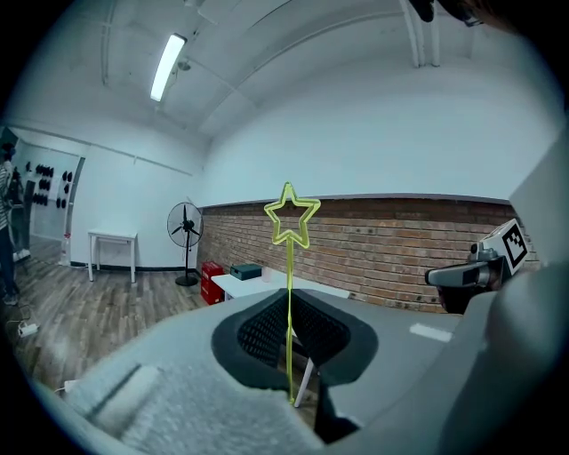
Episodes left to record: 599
<question>Depth of the spot at pixel (170, 239) from the viewer? Reply in plain English.</question>
<answer>The spot at pixel (170, 239) sits 223.1 centimetres from the camera.</answer>
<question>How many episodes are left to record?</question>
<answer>There are 599 episodes left to record.</answer>
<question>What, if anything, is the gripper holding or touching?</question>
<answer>A thin yellow-green stick with a star-shaped top.</answer>
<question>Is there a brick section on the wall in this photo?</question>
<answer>Yes, there is.</answer>
<question>I want to know how far the thin yellow-green star stick at (292, 215) is from the camera. Reply in plain English.</question>
<answer>The camera is separated from the thin yellow-green star stick at (292, 215) by 124.0 centimetres.</answer>
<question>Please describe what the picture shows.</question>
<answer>A wide-angle view from a gripper shows a yellow-green star-topped stick between dark gripper fingers, in a room with a partly brick wall, a standing fan, white tables and a wood-look floor.</answer>
